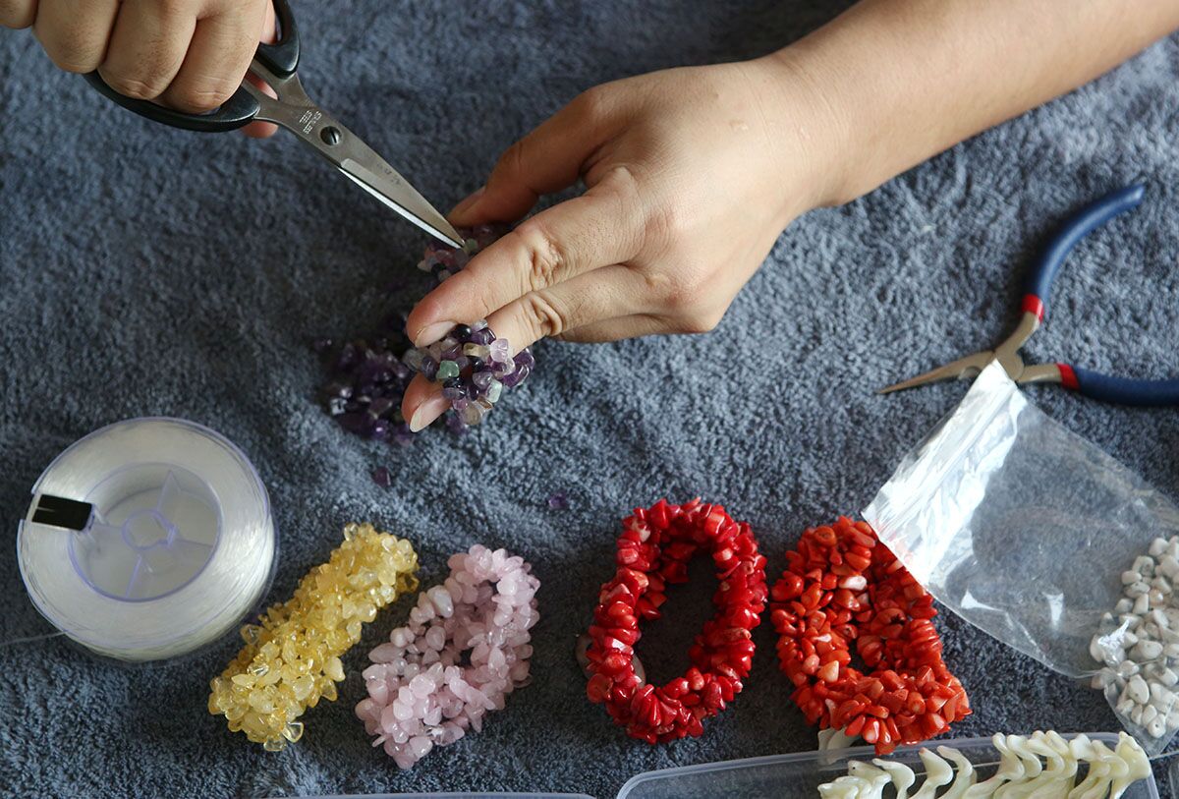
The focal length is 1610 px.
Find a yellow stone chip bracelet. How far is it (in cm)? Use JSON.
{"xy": [310, 637], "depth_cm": 50.5}
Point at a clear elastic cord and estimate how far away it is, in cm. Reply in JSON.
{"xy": [148, 541], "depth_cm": 52.0}
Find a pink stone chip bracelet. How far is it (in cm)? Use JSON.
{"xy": [438, 662], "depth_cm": 51.1}
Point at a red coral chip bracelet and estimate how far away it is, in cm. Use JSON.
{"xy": [643, 598], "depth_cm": 51.2}
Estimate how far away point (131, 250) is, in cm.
55.4
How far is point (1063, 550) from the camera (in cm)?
52.7
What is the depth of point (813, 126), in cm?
51.2
